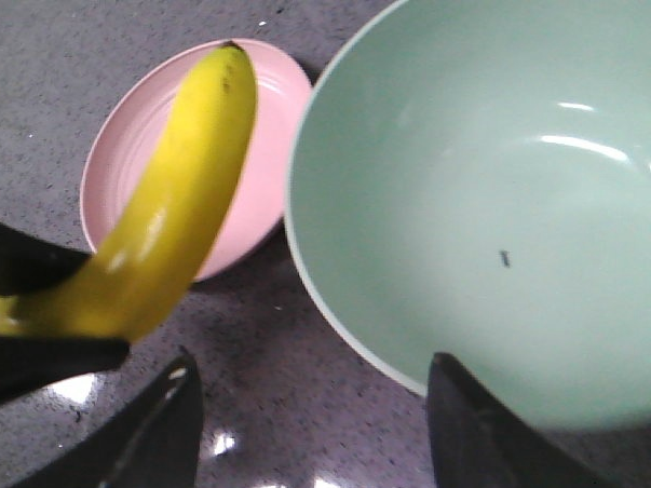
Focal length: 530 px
Teleop check: in the wrist view, should I jog up or down to line up with the banana at pixel (175, 204), and how far? No need to be exact. Don't use digits.

Eleven millimetres up.

How far to go forward till I'm level with the plate at pixel (272, 109)? No need to be exact. Don't use digits.

Two hundred ninety-six millimetres.

Quick one: depth of the banana at pixel (175, 204)? No need to be exact. Don't use digits.

Two hundred nineteen millimetres.

